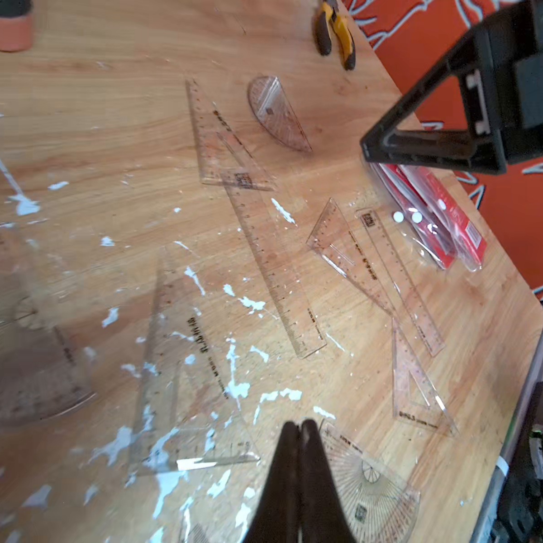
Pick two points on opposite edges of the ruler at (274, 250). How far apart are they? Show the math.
Actual size ≈ 23.8 cm
Opposite edges: (187, 91), (325, 343)
Size in pixels = √((325 − 187)² + (343 − 91)²) = 287 px
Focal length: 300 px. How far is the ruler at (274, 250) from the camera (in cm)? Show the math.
Depth = focal length × actual size ÷ size in pixels = 300 × 23.8 ÷ 287 = 24.9 cm
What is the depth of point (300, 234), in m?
0.276
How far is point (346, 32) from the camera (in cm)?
46.3
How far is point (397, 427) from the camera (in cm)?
24.8
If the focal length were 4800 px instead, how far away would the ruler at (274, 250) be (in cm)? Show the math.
Depth = focal length × actual size ÷ size in pixels = 4800 × 23.8 ÷ 287 = 398.0 cm
